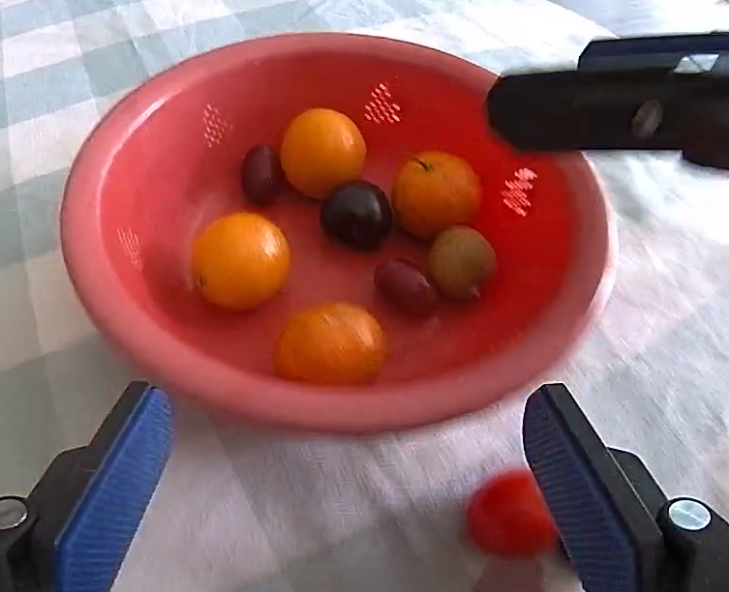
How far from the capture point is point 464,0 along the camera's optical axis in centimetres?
40.6

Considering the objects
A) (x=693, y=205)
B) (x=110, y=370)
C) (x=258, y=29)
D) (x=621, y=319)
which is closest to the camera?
(x=110, y=370)

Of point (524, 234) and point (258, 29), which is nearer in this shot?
point (524, 234)

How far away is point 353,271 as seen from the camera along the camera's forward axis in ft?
0.87

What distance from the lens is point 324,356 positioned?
0.20 metres

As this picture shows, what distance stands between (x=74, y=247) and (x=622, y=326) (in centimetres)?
22.7

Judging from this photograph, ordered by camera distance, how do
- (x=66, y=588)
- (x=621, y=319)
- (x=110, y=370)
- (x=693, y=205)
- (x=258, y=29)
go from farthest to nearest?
(x=258, y=29) > (x=693, y=205) > (x=621, y=319) > (x=110, y=370) > (x=66, y=588)

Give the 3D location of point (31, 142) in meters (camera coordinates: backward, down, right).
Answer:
(-0.289, -0.082, -0.187)

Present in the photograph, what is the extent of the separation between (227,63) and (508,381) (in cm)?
19.6

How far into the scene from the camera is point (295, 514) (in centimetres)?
20.3

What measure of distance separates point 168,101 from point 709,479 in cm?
28.7

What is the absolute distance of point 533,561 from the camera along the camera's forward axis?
200 millimetres

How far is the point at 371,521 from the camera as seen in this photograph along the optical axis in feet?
0.67

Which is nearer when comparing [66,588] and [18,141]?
[66,588]

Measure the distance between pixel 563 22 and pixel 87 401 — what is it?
0.41 meters

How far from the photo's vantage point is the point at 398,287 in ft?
0.81

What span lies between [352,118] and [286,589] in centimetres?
21.9

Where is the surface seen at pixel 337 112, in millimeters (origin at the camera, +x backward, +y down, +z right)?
(-276, -88, -13)

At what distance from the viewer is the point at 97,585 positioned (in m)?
0.08

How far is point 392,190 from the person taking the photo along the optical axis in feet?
0.91

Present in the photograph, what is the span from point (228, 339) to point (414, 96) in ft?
0.49

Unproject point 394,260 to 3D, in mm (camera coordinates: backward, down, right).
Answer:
(-254, -15, 13)
